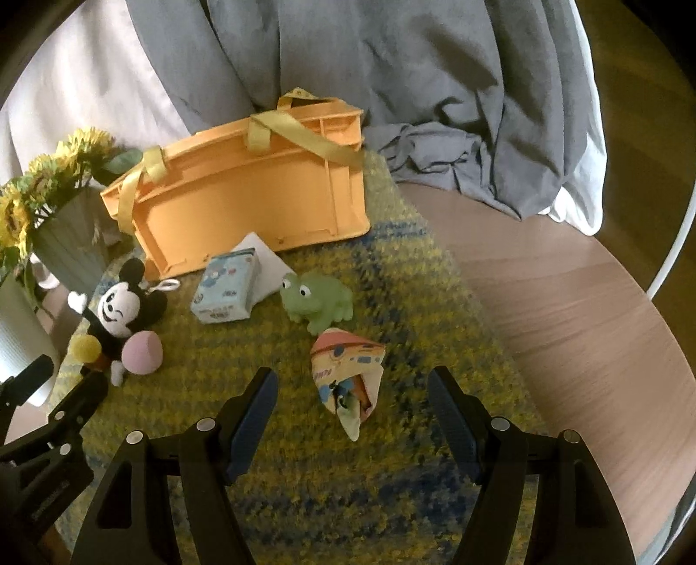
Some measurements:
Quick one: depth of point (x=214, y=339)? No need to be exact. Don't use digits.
two hundred thirteen millimetres
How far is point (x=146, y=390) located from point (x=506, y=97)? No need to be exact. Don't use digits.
five hundred sixty millimetres
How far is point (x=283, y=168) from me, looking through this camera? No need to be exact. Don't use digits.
two hundred twenty-seven millimetres
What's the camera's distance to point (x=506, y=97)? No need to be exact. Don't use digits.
two hundred fifty-eight millimetres
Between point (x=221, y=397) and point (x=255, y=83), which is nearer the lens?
point (x=221, y=397)
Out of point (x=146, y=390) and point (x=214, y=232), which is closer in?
point (x=146, y=390)
